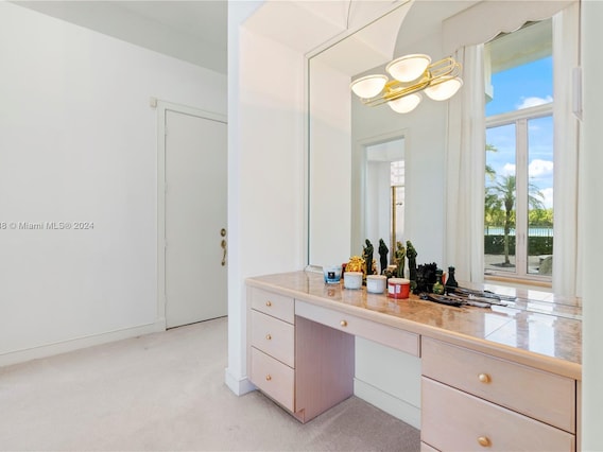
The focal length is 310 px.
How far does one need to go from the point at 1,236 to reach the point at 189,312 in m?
1.74

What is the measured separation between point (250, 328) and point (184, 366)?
0.82 m

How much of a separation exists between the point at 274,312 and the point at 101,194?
217cm

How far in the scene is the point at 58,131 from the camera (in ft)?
8.79

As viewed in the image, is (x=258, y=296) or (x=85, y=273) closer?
(x=258, y=296)

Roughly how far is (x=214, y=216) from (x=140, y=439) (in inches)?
93.2

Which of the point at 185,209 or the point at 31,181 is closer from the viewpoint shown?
the point at 31,181

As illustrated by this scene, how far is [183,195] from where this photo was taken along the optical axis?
3398 millimetres

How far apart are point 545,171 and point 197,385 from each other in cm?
232

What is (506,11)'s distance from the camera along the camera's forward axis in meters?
1.44

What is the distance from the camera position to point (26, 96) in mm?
2530

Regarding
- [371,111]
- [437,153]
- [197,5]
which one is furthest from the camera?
[197,5]

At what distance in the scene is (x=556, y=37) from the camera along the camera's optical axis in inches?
50.8

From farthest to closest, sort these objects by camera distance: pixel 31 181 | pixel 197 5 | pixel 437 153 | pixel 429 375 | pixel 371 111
pixel 197 5 > pixel 31 181 > pixel 371 111 > pixel 437 153 > pixel 429 375

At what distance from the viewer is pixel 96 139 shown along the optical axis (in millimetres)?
2865

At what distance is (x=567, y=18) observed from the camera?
1.27m

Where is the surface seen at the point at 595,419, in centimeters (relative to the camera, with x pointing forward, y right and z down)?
(34, 31, 20)

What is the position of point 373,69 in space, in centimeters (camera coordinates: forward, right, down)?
(194, 44, -96)

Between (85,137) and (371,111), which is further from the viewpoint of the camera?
(85,137)

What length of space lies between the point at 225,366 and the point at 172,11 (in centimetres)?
337

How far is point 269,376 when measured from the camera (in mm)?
1861

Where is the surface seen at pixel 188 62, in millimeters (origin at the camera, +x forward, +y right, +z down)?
(3423, -1240, -1795)

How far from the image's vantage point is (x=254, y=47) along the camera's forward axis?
2.11 metres
